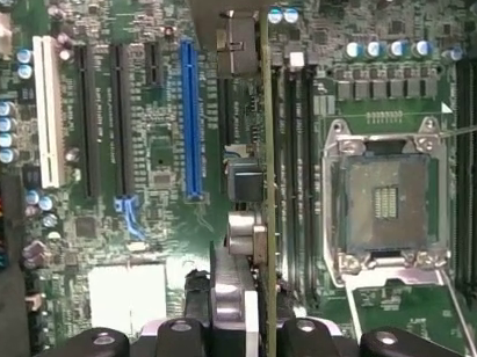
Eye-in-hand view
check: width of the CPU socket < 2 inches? no
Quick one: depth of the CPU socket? Maybe 10.8 inches.
